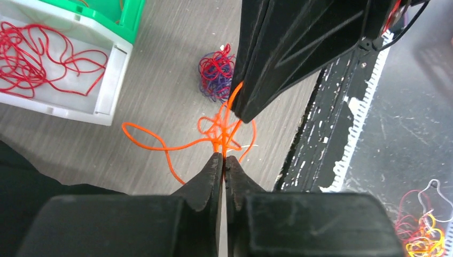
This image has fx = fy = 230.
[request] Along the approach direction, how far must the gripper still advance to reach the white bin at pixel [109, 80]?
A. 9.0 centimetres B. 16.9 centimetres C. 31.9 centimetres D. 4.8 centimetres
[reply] B
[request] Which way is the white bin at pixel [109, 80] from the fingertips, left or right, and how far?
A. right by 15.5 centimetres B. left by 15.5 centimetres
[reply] B
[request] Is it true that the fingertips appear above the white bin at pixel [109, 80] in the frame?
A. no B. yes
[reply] A
